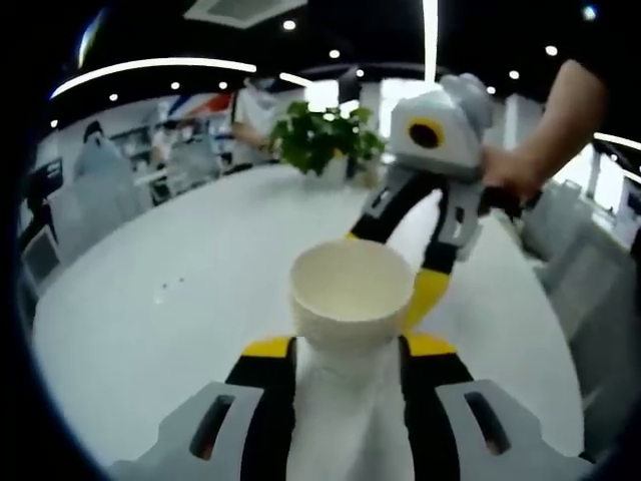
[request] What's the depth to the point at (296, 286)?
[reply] 11.1 centimeters
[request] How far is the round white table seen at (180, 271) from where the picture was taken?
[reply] 28.5 centimeters
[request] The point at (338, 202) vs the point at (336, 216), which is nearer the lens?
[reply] the point at (336, 216)
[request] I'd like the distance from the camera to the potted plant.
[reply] 54.7 centimeters
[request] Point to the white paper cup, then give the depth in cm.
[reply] (351, 286), 11.9 centimeters
